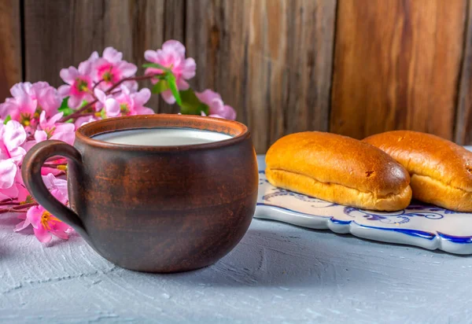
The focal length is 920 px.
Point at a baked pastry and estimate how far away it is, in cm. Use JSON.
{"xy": [338, 171], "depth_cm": 63.3}
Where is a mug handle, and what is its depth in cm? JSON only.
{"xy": [39, 185], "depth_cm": 48.3}
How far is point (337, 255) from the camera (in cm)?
55.1
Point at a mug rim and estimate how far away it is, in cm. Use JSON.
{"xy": [167, 123], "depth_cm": 54.6}
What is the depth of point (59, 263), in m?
0.530
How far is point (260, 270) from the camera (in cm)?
52.4
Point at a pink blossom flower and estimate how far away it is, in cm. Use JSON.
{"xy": [46, 217], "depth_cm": 56.0}
